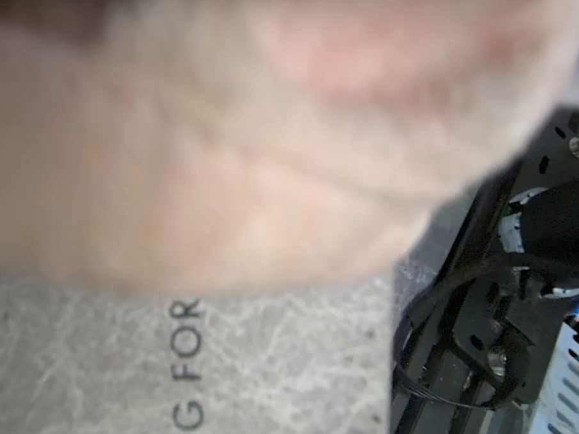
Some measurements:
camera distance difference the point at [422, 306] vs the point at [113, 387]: 23.6 centimetres
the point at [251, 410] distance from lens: 6.4 centimetres
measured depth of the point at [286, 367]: 6.6 centimetres
